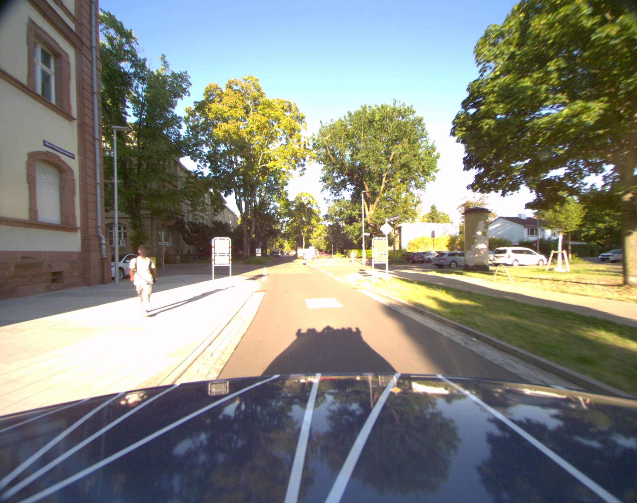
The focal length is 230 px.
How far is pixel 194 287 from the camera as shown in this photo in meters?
11.2

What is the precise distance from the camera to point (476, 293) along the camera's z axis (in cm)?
859

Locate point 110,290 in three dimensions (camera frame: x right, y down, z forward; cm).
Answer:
(-866, 162, 977)

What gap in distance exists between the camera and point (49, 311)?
6.37m

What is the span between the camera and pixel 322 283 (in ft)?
42.9

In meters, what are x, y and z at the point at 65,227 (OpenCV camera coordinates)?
(-9.72, -0.90, 9.05)

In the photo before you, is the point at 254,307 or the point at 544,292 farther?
the point at 544,292

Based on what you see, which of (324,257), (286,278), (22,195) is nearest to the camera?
(22,195)

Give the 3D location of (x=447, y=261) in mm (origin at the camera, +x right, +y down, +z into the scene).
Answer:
(11026, 882, 19921)

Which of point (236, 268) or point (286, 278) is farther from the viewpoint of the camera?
point (236, 268)

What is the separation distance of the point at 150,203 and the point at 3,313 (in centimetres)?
2168

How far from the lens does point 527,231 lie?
143 feet

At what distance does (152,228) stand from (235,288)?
82.7ft

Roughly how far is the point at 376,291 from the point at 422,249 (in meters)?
28.9

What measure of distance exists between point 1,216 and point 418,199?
37465 mm

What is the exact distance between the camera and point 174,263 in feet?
104

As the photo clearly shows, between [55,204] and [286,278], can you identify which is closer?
[55,204]

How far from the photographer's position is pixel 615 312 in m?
5.65

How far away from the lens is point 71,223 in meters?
9.24

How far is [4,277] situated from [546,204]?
18.9m

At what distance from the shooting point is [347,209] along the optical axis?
42125mm

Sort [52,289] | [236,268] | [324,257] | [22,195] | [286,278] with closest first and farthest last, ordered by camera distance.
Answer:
[22,195] < [52,289] < [286,278] < [236,268] < [324,257]

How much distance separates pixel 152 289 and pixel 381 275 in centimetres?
1285
